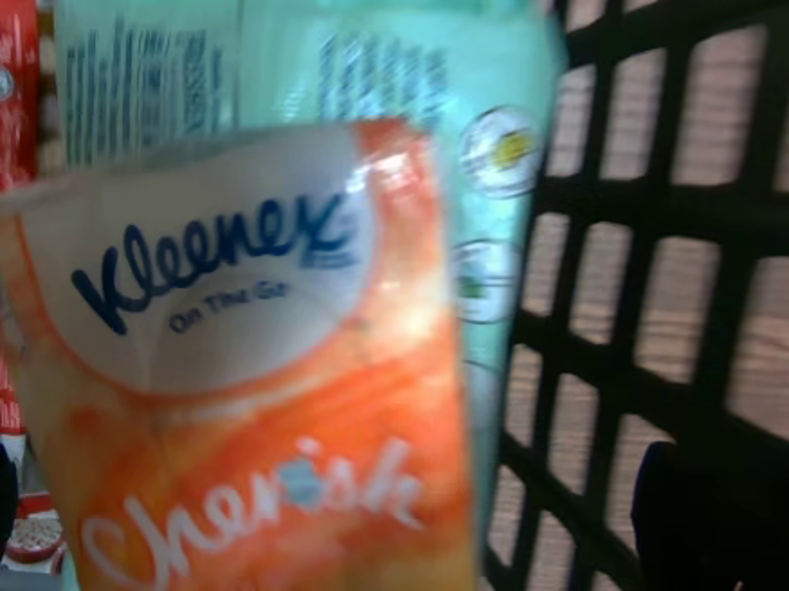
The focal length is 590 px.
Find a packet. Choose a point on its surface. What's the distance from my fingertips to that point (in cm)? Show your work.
Where the fingertips would meet: at (310, 475), depth ~ 9.5 cm
Packet: at (218, 290), depth ~ 6.5 cm
Ahead = object depth - fingertip depth = 6.5 - 9.5 = -3.0 cm
Right of the fingertips ~ -1.0 cm
Down from the fingertips ~ -3.1 cm
Distance = sqrt(ahead**2 + right**2 + down**2) = sqrt((-3.0)**2 + (-1.0)**2 + (-3.1)**2) = 4.4 cm
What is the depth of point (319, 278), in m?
0.065
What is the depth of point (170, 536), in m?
0.070
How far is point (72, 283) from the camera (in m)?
0.068
